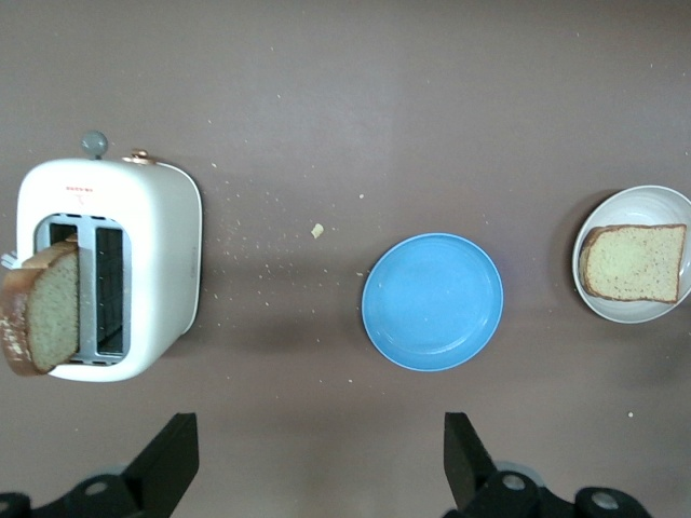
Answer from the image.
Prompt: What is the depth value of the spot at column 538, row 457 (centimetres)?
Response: Around 66.3 cm.

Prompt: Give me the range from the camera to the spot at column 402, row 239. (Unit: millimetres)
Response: The camera is 579 mm from the spot at column 402, row 239.

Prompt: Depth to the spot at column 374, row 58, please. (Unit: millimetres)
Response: I'd say 532 mm.

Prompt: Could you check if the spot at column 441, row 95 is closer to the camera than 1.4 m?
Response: yes

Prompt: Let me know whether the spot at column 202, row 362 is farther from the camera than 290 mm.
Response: yes

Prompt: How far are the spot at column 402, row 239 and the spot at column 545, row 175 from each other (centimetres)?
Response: Somewhere around 21.8 cm.

